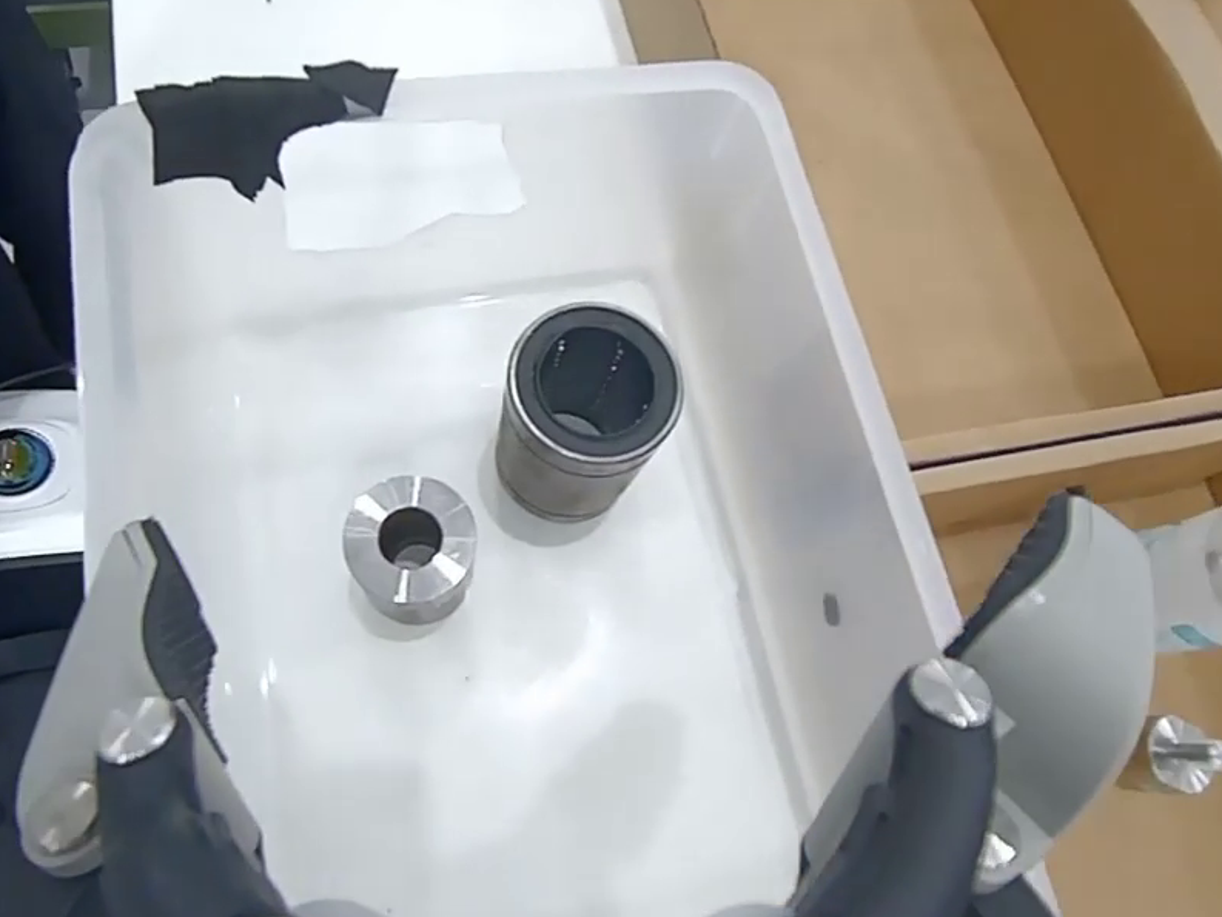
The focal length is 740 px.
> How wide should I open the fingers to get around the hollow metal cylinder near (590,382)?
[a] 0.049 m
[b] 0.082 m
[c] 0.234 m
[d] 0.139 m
a
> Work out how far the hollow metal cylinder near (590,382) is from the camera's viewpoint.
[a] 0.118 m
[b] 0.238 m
b
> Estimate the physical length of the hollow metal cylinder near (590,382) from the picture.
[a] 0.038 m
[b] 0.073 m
b
